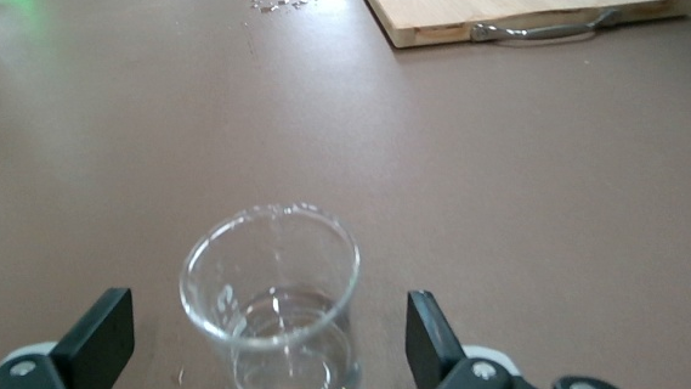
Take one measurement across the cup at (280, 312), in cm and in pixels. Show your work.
True size ≈ 6.0 cm
Endpoints: (188, 314), (348, 311)
Size in pixels = √((348 − 188)² + (314 − 311)²) = 160 px
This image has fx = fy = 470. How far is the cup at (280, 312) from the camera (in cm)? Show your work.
Distance = focal length × true size / size in pixels = 470 × 6.0 / 160 = 17.6 cm
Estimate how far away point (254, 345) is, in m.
0.161
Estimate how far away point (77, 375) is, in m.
0.113
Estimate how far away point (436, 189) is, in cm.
23.2
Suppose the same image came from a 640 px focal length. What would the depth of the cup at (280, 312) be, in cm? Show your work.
Distance = focal length × true size / size in pixels = 640 × 6.0 / 160 = 24.0 cm
